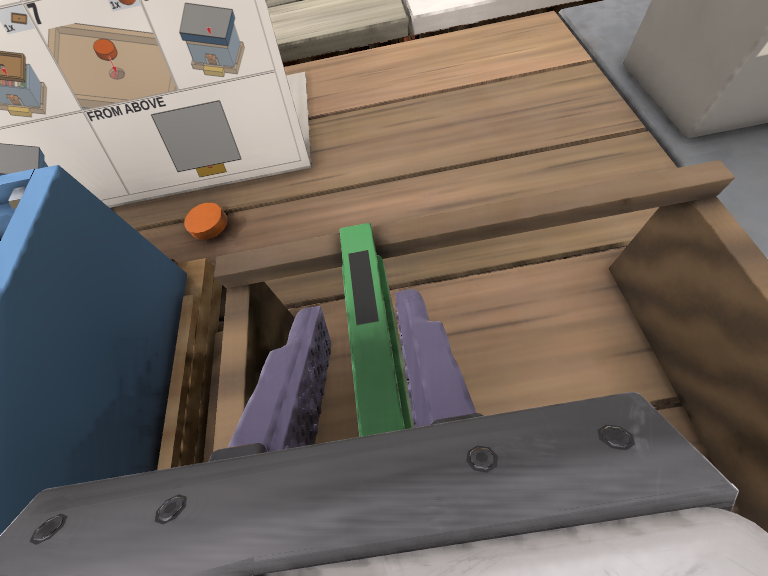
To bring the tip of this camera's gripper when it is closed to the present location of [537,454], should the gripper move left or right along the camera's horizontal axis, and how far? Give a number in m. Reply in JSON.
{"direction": "right", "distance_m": 0.033}

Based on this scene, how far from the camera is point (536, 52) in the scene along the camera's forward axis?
46.1cm

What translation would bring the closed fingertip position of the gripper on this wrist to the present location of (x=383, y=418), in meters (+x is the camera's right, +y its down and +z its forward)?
(0.009, 0.041, -0.003)

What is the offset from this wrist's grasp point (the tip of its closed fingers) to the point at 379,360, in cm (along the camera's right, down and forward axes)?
(0.7, 2.0, 0.9)

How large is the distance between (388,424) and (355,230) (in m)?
0.104

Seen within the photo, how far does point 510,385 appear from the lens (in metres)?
0.268

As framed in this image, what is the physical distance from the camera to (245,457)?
0.064 meters

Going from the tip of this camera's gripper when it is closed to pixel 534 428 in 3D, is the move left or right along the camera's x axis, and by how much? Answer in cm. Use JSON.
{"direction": "right", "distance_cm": 3.4}

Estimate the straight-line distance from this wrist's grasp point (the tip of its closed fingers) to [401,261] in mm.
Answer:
187

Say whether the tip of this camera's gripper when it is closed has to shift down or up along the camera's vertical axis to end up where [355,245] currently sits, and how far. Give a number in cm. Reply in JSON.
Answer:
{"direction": "up", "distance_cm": 3.6}

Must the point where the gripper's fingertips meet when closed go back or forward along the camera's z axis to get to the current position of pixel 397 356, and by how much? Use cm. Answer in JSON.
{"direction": "forward", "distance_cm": 2.0}

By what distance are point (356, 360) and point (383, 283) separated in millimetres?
48

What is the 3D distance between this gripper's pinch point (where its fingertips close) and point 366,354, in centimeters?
2.0

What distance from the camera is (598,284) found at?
0.980 ft

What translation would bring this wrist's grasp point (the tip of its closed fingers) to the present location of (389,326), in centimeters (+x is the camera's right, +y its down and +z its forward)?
(1.2, 0.6, 2.7)

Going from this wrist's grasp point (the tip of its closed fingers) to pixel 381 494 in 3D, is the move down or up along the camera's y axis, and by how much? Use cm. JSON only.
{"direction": "down", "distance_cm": 1.8}

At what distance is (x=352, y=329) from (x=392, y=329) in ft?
0.071

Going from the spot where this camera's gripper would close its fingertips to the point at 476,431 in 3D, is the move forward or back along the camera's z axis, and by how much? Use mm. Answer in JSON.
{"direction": "back", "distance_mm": 92}

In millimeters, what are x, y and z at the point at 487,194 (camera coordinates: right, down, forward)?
(105, -95, 359)

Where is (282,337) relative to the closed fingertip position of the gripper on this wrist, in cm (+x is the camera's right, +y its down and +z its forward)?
(-6.5, 2.3, 10.8)
